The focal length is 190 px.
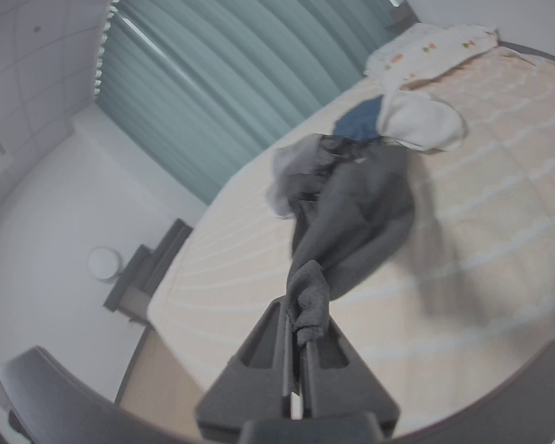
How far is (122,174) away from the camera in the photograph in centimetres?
221.8

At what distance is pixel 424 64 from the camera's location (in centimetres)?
31.6

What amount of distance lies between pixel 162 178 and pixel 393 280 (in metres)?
3.164

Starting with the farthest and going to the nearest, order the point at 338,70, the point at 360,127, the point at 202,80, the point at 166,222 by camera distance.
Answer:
1. the point at 166,222
2. the point at 202,80
3. the point at 338,70
4. the point at 360,127

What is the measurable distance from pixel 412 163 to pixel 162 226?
3.262 m

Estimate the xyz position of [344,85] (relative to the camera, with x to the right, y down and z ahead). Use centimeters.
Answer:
(50.7, -103.4, 114.0)

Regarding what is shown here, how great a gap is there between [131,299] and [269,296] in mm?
3006

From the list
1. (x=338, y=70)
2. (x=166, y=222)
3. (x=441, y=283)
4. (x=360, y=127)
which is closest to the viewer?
(x=441, y=283)

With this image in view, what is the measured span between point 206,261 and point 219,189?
199.2cm

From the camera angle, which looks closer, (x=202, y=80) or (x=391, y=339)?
(x=391, y=339)

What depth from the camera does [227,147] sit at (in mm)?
1957

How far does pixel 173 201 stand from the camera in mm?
2673

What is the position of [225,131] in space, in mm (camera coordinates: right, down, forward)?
(-568, -943, 1794)

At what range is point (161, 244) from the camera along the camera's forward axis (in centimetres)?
245.9

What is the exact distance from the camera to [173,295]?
2.801 feet

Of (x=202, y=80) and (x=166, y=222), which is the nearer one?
(x=202, y=80)

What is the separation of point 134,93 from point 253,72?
166.1 cm

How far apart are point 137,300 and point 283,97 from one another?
3.235 meters

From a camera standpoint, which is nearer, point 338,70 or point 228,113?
point 338,70

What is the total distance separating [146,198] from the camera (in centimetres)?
252.0

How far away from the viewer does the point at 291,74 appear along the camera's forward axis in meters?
1.189

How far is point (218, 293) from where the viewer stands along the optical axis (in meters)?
0.532

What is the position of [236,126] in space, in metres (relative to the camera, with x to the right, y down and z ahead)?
(-0.427, -0.958, 1.712)
